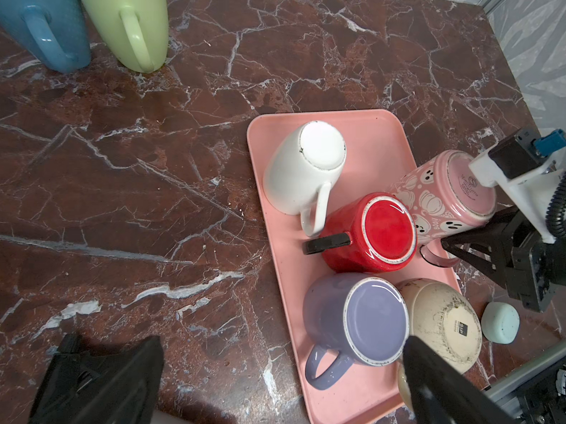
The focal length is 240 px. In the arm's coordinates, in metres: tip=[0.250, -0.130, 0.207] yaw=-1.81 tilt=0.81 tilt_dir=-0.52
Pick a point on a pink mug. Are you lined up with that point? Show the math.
Pink mug: at (450, 205)
Where the gripper would land, going straight down: (233, 316)
Gap right in the image ≈ 0.200 m
Gap up in the image ≈ 0.103 m
Image right, in the arm's axes = (cos(yaw), sin(yaw)) = (cos(-1.81), sin(-1.81)) = (-0.237, -0.972)
Image up, in the arm's axes = (-sin(yaw), cos(yaw)) = (0.972, -0.237)
Move = gap right * image right + gap up * image up = 0.200 * (-0.237, -0.972) + 0.103 * (0.972, -0.237) = (0.053, -0.219) m
Target = tip + move = (0.250, -0.130) + (0.053, -0.219) = (0.303, -0.349) m
Length of the move = sqrt(0.053^2 + (-0.219)^2) = 0.225 m
Lined up (within 0.02 m)? 0.225 >= 0.02, so no
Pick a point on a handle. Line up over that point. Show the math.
Handle: at (321, 382)
Where the gripper would land, going straight down: (233, 316)
Gap right in the image ≈ 0.080 m
Gap up in the image ≈ -0.054 m
Image right, in the arm's axes = (cos(yaw), sin(yaw)) = (cos(-1.81), sin(-1.81)) = (-0.237, -0.972)
Image up, in the arm's axes = (-sin(yaw), cos(yaw)) = (0.972, -0.237)
Move = gap right * image right + gap up * image up = 0.080 * (-0.237, -0.972) + (-0.054) * (0.972, -0.237) = (-0.071, -0.065) m
Target = tip + move = (0.250, -0.130) + (-0.071, -0.065) = (0.179, -0.195) m
Length of the move = sqrt((-0.071)^2 + (-0.065)^2) = 0.096 m
Lined up to begin with (within 0.02 m)? 0.096 >= 0.02, so no
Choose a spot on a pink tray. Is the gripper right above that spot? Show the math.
Pink tray: at (342, 408)
Where the gripper would land, going straight down: (233, 316)
Gap right in the image ≈ 0.132 m
Gap up in the image ≈ -0.098 m
Image right, in the arm's axes = (cos(yaw), sin(yaw)) = (cos(-1.81), sin(-1.81)) = (-0.237, -0.972)
Image up, in the arm's axes = (-sin(yaw), cos(yaw)) = (0.972, -0.237)
Move = gap right * image right + gap up * image up = 0.132 * (-0.237, -0.972) + (-0.098) * (0.972, -0.237) = (-0.127, -0.105) m
Target = tip + move = (0.250, -0.130) + (-0.127, -0.105) = (0.123, -0.235) m
Length of the move = sqrt((-0.127)^2 + (-0.105)^2) = 0.165 m
Lined up (within 0.02 m)? 0.165 >= 0.02, so no
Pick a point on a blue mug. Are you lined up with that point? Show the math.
Blue mug: at (46, 24)
Where the gripper would land, going straight down: (233, 316)
Gap right in the image ≈ -0.183 m
Gap up in the image ≈ 0.232 m
Image right, in the arm's axes = (cos(yaw), sin(yaw)) = (cos(-1.81), sin(-1.81)) = (-0.237, -0.972)
Image up, in the arm's axes = (-sin(yaw), cos(yaw)) = (0.972, -0.237)
Move = gap right * image right + gap up * image up = -0.183 * (-0.237, -0.972) + 0.232 * (0.972, -0.237) = (0.269, 0.123) m
Target = tip + move = (0.250, -0.130) + (0.269, 0.123) = (0.519, -0.007) m
Length of the move = sqrt(0.269^2 + 0.123^2) = 0.296 m
Lined up (within 0.02 m)? 0.296 >= 0.02, so no
